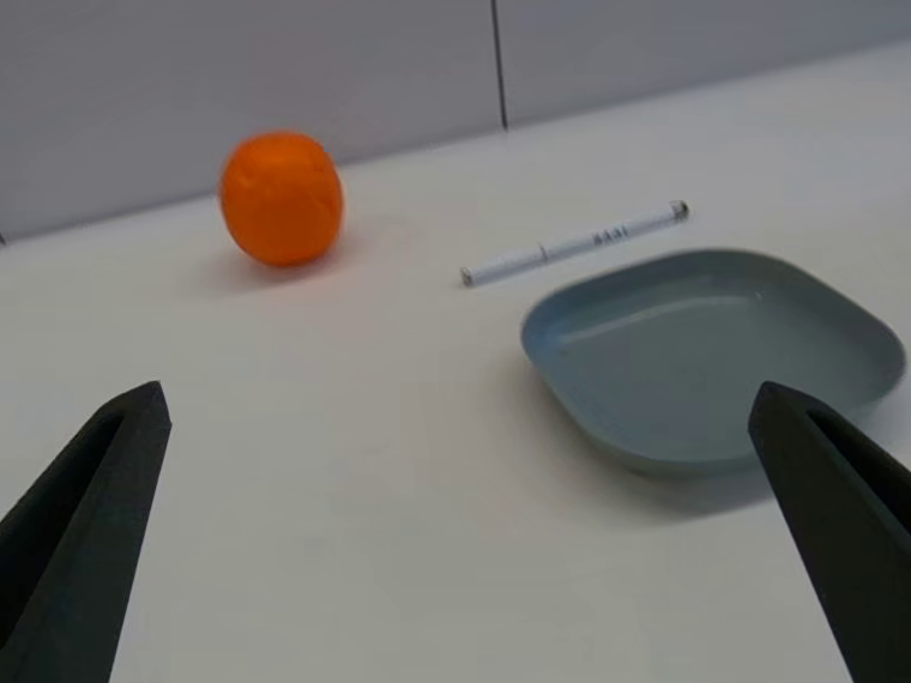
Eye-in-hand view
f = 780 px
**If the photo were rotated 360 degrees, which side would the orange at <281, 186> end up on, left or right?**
left

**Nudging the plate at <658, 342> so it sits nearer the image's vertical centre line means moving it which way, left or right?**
left

